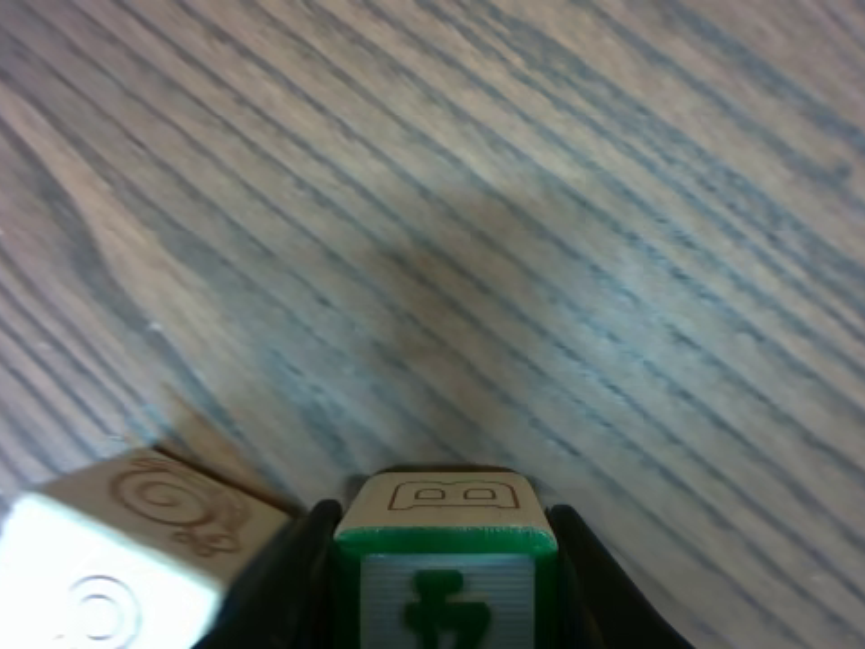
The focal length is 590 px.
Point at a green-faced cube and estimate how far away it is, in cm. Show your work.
Pixel: (444, 538)
Edge pixels: (337, 560), (555, 560)
Apparent size = 555 - 337 = 218 px
Actual size ~ 2.9 cm
Depth = focal length * actual size / apparent size = 590 * 2.9 / 218 = 7.8 cm
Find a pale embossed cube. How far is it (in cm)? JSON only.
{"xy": [128, 543], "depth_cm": 7.7}
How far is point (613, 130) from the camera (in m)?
0.111
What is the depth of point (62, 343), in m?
0.108
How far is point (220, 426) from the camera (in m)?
0.108
